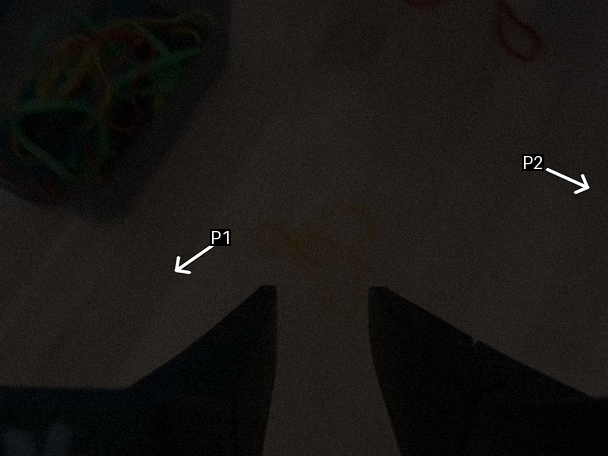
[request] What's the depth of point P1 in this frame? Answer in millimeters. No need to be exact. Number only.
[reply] 287
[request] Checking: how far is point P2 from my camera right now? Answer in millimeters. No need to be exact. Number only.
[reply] 330
